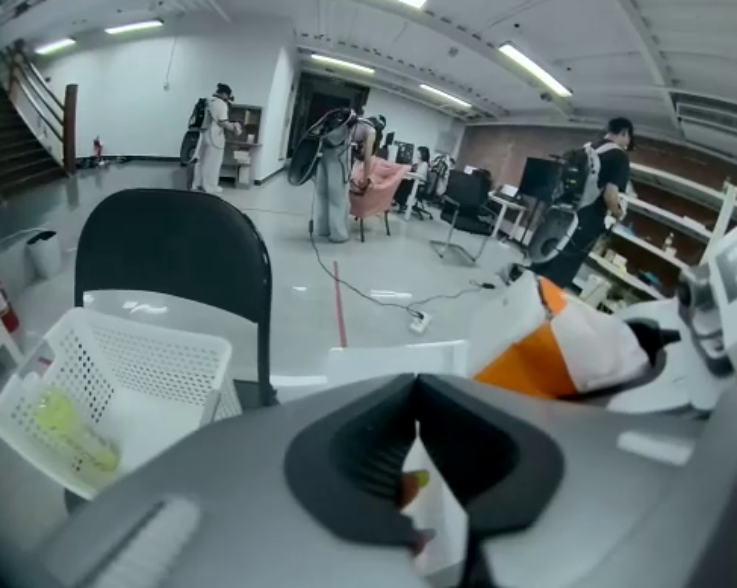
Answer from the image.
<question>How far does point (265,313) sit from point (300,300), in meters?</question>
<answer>1.1 m</answer>
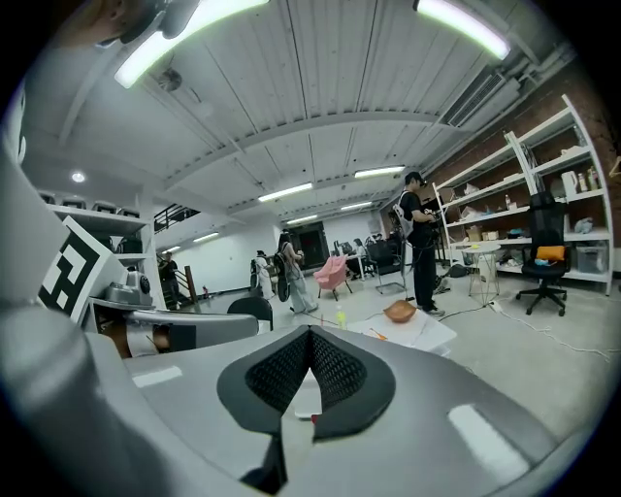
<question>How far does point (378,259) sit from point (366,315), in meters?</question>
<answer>1.3 m</answer>
